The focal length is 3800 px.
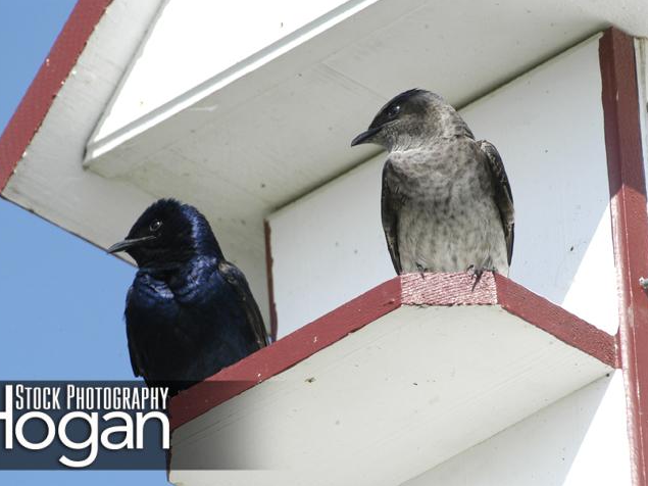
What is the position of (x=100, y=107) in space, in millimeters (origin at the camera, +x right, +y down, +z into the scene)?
(-616, -373, 10468)

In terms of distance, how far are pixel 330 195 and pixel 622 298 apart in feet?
7.21

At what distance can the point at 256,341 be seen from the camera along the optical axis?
10172mm

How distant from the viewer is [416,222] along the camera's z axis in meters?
9.63

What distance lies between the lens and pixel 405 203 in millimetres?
9680

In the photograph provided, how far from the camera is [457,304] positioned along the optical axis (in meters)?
7.72

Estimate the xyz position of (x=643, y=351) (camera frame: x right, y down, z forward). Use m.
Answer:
(0.71, 0.24, 8.50)

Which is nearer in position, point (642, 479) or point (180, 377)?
point (642, 479)

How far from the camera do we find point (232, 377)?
8281mm

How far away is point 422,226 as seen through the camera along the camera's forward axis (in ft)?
31.5

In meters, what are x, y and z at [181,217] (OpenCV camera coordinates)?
(-0.39, -0.07, 10.44)

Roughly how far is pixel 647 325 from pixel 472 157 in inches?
43.1

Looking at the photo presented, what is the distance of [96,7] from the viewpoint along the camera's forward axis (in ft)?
33.9

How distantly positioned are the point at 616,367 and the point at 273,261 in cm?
257

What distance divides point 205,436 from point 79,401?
962mm

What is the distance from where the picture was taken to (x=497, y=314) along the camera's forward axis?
7871 millimetres

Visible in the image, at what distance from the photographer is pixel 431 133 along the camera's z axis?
9.87 metres

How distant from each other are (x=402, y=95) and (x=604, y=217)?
117cm

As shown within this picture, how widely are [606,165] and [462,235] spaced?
1.85ft

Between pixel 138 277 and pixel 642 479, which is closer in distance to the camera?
pixel 642 479
